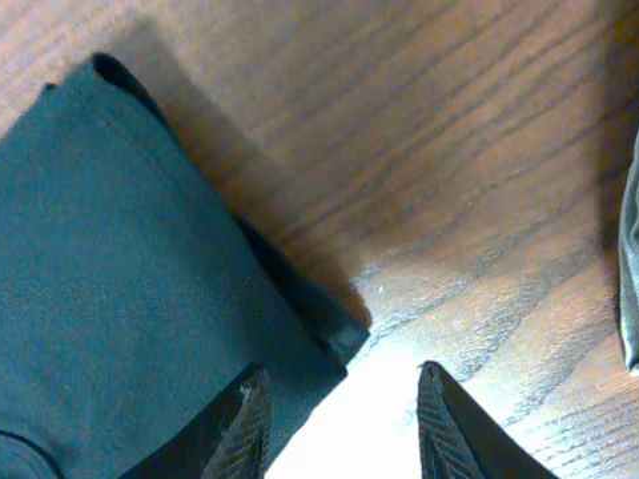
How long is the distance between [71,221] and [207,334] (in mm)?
57

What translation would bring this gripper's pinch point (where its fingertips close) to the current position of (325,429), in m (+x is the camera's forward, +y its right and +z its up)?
(0.049, -0.003, -0.029)

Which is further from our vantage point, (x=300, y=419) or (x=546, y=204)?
(x=300, y=419)

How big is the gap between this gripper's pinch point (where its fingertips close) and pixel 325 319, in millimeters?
44

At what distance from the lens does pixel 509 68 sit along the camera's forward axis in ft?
0.392

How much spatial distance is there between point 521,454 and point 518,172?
0.086 m

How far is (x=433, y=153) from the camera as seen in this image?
4.97 inches

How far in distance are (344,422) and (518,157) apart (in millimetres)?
100

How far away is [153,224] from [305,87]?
0.209 feet

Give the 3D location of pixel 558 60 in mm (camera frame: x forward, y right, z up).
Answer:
(117, 67, 51)

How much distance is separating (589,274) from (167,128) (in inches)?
5.30

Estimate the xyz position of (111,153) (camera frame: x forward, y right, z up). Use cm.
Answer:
(13.7, -6.4, 2.7)

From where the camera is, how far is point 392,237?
0.131 metres

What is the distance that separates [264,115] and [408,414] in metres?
0.105

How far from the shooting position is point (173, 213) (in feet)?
0.451

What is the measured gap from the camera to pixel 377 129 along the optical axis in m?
0.128

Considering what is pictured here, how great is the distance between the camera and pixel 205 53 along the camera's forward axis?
134 mm

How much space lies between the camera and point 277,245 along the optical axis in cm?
13.8

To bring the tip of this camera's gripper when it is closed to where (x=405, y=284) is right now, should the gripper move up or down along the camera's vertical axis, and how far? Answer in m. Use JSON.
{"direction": "up", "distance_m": 0.021}

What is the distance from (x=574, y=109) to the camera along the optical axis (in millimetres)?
118

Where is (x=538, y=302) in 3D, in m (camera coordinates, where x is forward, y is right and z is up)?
(0.127, 0.066, -0.019)

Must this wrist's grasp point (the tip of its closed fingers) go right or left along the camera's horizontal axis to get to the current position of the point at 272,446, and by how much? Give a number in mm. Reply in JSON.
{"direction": "left", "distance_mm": 21}

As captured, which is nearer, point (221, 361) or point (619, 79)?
point (619, 79)

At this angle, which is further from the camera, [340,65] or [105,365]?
[105,365]

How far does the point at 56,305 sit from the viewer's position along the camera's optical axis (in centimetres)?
15.2
